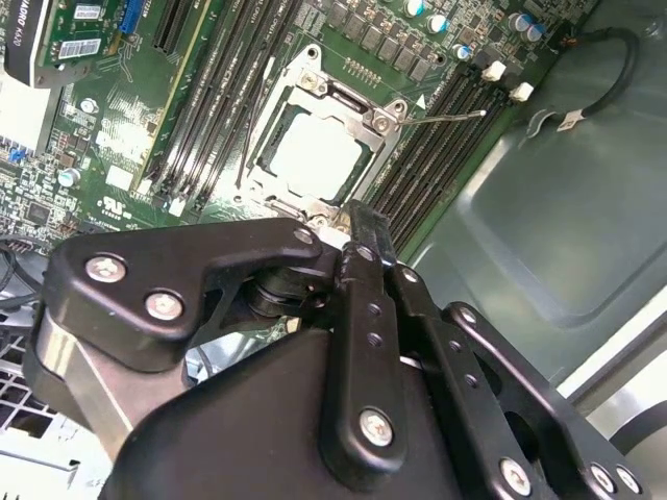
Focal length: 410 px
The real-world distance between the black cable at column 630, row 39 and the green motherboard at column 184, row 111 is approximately 219 millimeters.
